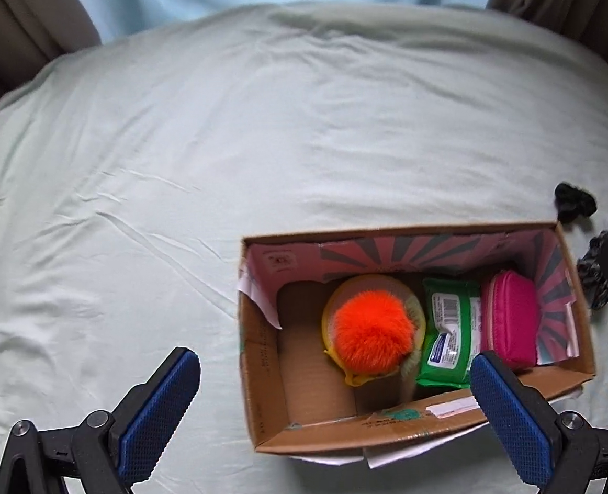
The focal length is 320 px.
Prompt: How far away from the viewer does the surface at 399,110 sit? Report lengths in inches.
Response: 17.2

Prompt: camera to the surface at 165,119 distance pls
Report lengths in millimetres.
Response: 479

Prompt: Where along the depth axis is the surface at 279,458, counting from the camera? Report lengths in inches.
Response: 11.1

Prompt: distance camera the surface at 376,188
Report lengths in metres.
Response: 0.386

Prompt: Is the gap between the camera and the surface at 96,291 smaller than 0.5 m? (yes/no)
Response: yes

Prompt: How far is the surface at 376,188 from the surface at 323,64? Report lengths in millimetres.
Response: 269

